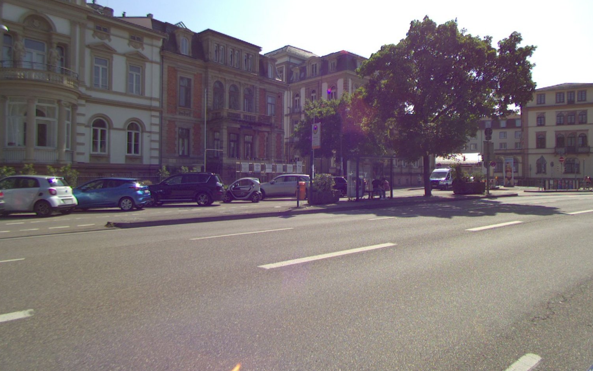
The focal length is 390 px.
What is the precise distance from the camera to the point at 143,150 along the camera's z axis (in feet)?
98.1

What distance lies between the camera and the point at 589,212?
1370 cm

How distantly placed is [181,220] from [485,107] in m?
17.8

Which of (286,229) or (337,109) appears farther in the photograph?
(337,109)

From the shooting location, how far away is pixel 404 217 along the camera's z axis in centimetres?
1293

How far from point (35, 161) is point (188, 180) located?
9.35 m

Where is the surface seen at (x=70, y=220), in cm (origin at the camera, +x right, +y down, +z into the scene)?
(-757, 112, 1319)

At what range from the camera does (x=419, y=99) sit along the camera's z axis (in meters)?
22.0

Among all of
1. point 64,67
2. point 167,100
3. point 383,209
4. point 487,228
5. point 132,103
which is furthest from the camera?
point 167,100

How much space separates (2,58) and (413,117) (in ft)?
81.3

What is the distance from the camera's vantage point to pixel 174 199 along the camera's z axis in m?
20.0

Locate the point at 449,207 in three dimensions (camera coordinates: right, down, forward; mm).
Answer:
(6725, 917, 17122)

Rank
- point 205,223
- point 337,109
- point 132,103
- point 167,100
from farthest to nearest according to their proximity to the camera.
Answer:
point 337,109, point 167,100, point 132,103, point 205,223

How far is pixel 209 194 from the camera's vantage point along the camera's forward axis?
20.0 m

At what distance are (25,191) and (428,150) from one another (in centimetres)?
2018

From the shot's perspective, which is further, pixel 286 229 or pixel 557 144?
pixel 557 144

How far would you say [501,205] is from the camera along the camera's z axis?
17.6 metres

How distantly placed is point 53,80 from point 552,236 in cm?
2519

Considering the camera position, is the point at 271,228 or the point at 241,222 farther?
the point at 241,222

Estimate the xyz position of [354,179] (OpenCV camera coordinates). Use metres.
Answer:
(3.00, -0.31, 20.29)

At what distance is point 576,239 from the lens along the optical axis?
8.42 m

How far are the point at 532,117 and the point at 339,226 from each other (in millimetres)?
70787

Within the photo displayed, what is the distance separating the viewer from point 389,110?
26994 mm
